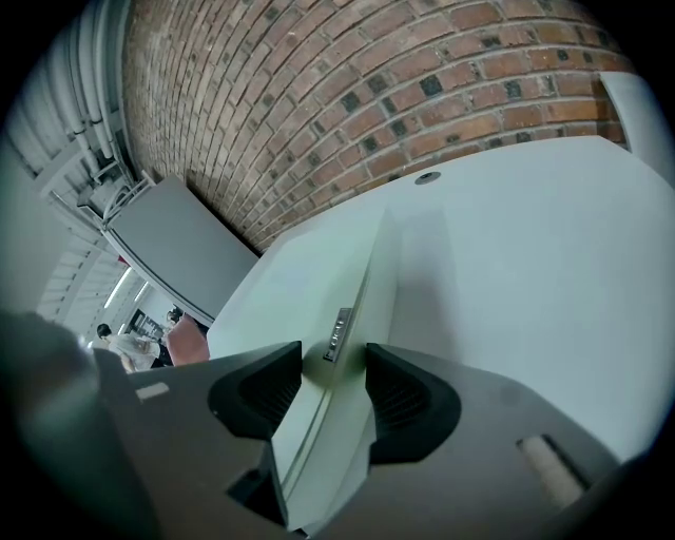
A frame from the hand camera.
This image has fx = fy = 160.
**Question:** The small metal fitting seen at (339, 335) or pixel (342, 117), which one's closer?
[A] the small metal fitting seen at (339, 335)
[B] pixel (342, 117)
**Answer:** [A] the small metal fitting seen at (339, 335)

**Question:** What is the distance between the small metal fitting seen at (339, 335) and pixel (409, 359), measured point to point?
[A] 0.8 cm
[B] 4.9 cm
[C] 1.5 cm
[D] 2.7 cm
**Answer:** [B] 4.9 cm

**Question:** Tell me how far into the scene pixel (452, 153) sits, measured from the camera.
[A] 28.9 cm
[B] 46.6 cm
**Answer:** [A] 28.9 cm

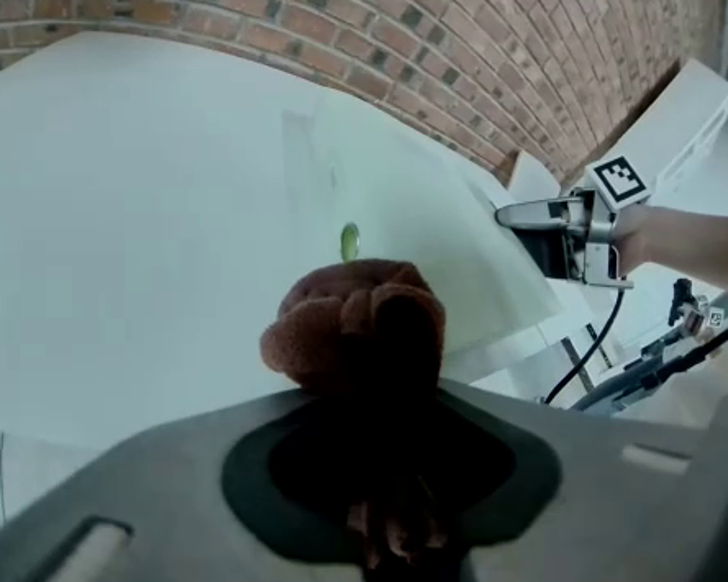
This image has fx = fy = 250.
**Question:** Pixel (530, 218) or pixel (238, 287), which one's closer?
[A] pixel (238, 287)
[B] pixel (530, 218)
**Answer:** [A] pixel (238, 287)

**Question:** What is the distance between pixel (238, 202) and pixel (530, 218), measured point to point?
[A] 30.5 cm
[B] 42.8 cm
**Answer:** [A] 30.5 cm

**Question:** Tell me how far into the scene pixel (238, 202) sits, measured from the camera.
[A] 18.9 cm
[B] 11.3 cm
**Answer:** [A] 18.9 cm

